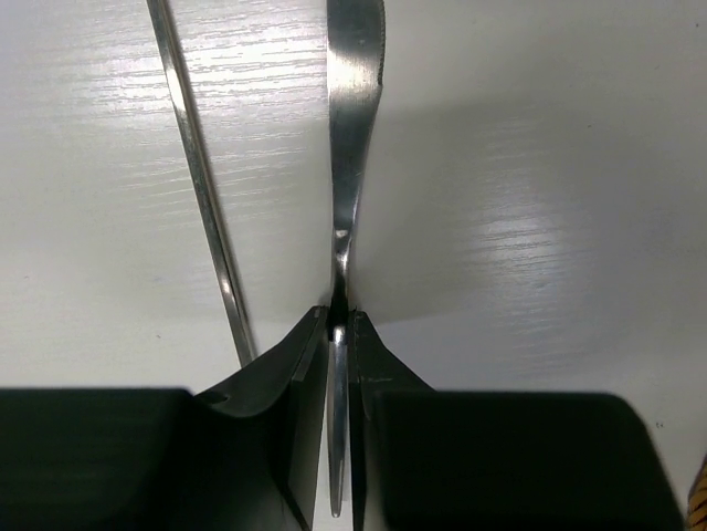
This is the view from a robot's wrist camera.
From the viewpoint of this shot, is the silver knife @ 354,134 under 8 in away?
yes
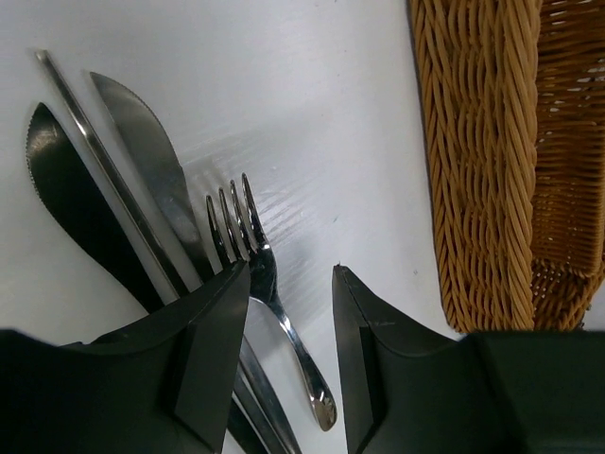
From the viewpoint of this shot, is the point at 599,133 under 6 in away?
no
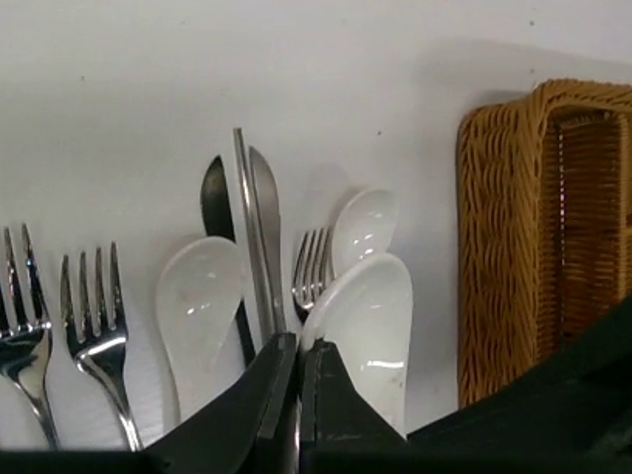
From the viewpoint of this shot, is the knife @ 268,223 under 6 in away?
no
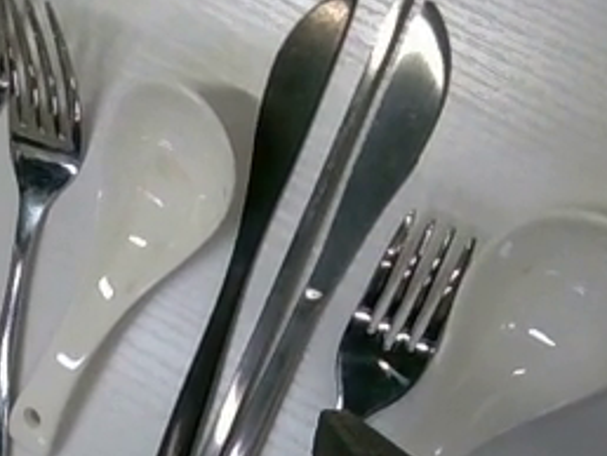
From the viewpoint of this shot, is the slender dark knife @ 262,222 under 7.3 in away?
no
